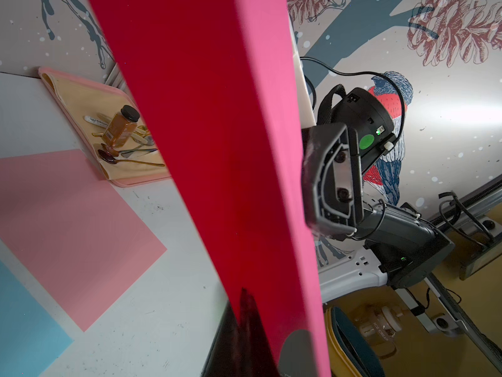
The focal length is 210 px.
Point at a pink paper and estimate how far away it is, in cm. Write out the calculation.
Location: (59, 215)
Edge pixels: (7, 158), (125, 289)
Size in the image = √((125 - 7)² + (289 - 158)²) = 176 px
Physical size ≈ 29.5 cm
Distance from the camera = focal length · physical size / size in the image = 210 · 29.5 / 176 = 35.2 cm
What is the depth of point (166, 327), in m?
0.383
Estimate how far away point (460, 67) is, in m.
0.529
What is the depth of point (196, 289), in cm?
48.1
